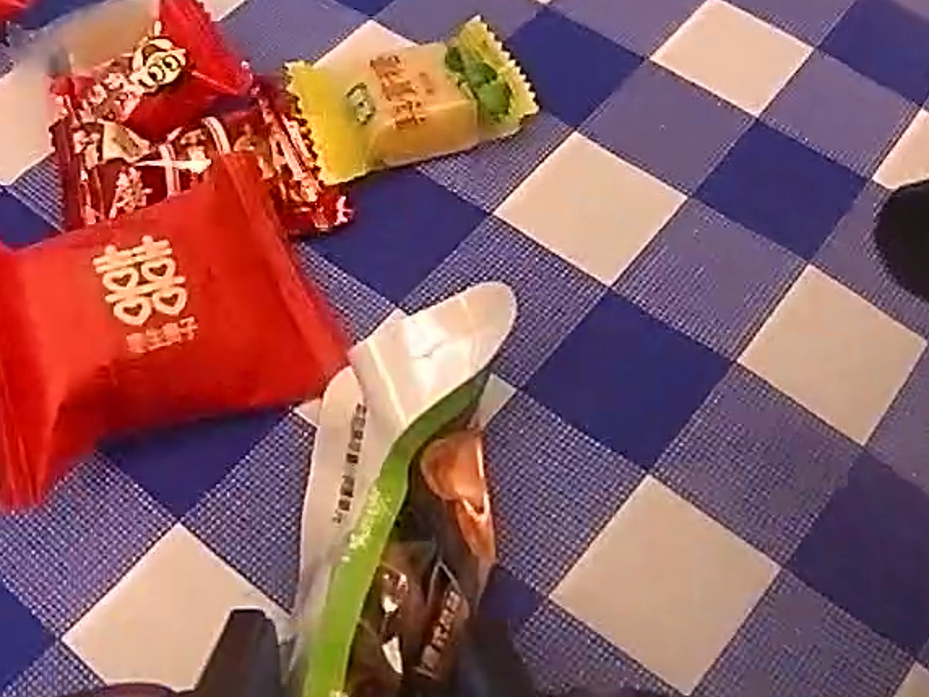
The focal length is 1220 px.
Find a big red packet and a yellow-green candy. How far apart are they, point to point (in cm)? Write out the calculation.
Big red packet: at (148, 337), depth: about 19.0 cm
Yellow-green candy: at (408, 101), depth: about 23.3 cm
Difference in the image plane: about 6.2 cm
Depth difference = 23.3 - 19.0 = 4.3 cm
Straight-line distance = sqrt(difference in the image plane^2 + depth difference^2) = sqrt(6.2^2 + 4.3^2) = 7.5 cm
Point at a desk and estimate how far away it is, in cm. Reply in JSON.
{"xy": [733, 329], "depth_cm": 21.4}
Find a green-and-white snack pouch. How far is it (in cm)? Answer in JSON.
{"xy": [400, 491], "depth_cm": 16.2}
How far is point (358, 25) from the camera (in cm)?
26.3
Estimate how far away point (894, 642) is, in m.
0.18
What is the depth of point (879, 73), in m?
0.25
